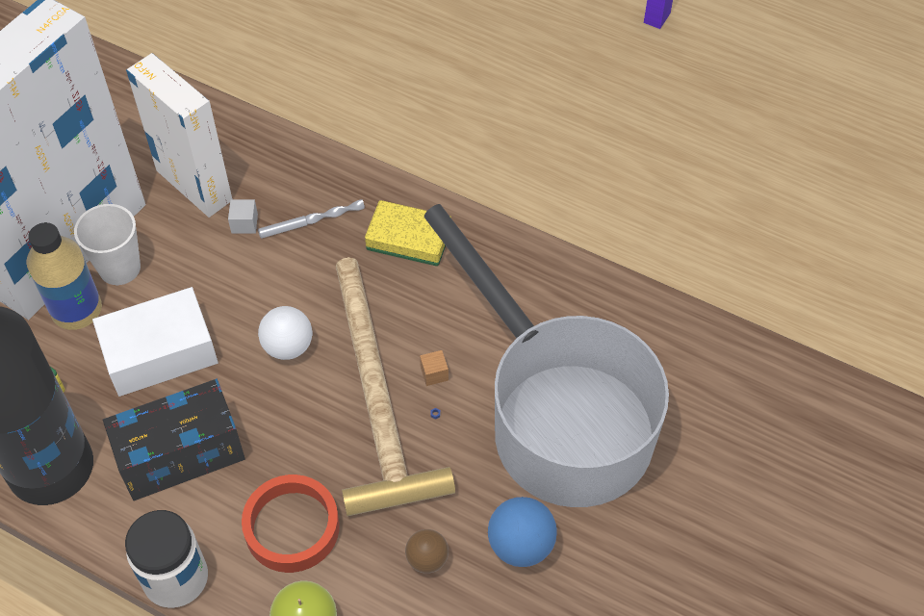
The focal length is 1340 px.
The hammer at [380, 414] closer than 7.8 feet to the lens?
yes
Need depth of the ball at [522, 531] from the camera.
4.1 feet
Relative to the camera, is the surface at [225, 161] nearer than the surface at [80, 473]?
no
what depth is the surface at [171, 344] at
4.5 feet
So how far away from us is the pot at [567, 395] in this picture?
4.6 feet
